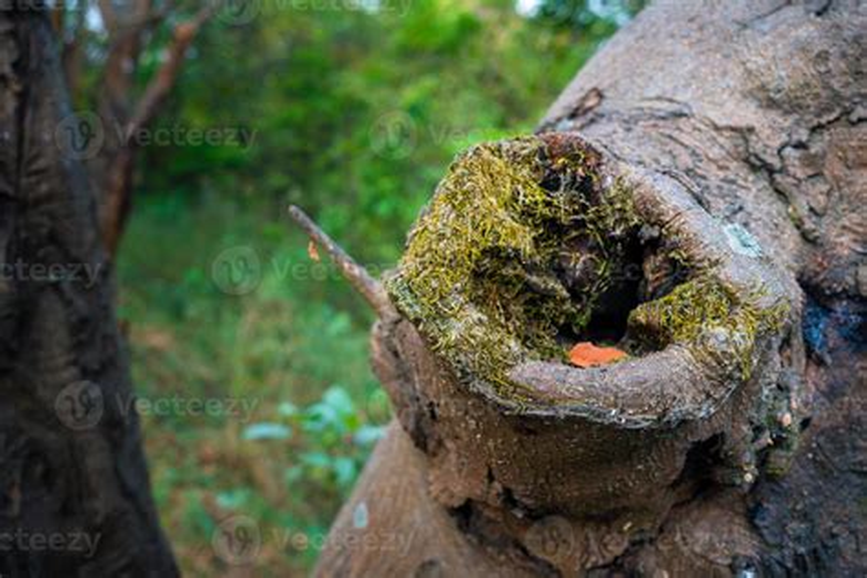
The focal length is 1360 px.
Question: Width of the knot on tree please.
(A) 13.1 cm
(B) 20.2 cm
Answer: B

Question: Could you estimate how far the pruning cut wound is from the camera?
(A) 29.9 cm
(B) 66.5 cm
(C) 44.6 cm
Answer: B

Question: Before I pick it up, is the pruning cut wound wider than 27 cm?
(A) No
(B) Yes
Answer: A

Question: Do you know how wide the bare twig is?
Answer: 0.8 cm.

Question: Depth reading at the knot on tree?
(A) 66.4 cm
(B) 102.1 cm
Answer: A

